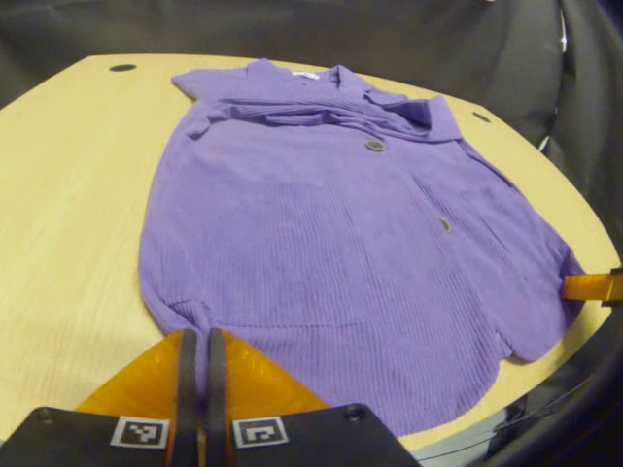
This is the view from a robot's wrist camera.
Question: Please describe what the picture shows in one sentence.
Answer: The picture shows a purple ribbed garment with buttons lying on a pale wooden table, with orange and black grippers at its edges and dark material in the background.

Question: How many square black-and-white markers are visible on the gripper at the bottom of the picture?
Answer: There are two square black-and-white markers on the gripper.

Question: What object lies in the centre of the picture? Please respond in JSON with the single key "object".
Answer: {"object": "purple ribbed button-up garment"}

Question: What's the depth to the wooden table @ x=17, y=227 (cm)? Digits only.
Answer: 16.8

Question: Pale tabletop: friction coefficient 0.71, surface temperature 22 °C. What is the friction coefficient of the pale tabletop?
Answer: The friction coefficient of the pale tabletop is 0.71.

